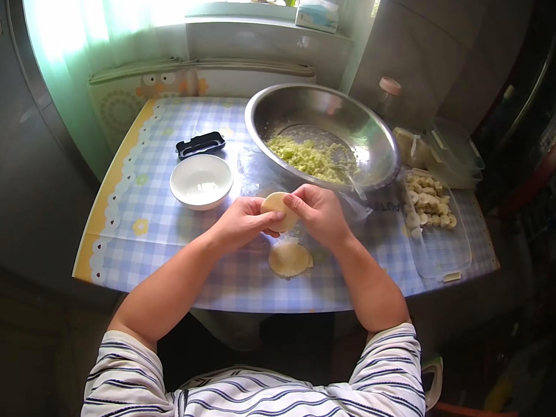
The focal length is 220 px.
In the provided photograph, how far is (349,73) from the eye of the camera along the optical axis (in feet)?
1.93

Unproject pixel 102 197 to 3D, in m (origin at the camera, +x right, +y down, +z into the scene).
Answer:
(-0.372, -0.020, 0.367)

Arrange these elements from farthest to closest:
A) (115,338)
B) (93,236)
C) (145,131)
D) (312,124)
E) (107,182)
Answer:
(312,124) > (145,131) > (107,182) > (93,236) > (115,338)

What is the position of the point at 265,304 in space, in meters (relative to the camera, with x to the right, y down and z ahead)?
(-0.018, 0.156, 0.337)

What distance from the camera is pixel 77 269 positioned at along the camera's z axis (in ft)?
0.92

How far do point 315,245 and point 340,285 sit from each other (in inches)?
3.47

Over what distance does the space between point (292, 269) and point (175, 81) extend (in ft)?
2.01

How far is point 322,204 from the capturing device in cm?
32.6

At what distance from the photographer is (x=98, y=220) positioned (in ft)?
1.12

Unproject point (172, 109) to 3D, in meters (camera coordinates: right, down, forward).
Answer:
(-0.302, -0.287, 0.549)

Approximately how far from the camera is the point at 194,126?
518 millimetres

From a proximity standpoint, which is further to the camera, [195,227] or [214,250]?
[195,227]

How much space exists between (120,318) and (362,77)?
0.79 m

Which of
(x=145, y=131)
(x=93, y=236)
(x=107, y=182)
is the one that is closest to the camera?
(x=93, y=236)

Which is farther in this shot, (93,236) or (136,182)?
(136,182)

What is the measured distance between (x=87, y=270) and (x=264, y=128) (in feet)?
1.65

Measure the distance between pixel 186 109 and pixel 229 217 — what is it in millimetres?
423

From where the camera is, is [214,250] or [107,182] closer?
[214,250]

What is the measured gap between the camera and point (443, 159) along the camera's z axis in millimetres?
543

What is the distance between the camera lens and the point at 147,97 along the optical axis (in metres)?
0.56

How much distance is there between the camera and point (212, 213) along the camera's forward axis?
0.41 meters

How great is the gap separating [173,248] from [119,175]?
9.08 inches

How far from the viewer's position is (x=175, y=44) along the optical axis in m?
0.51
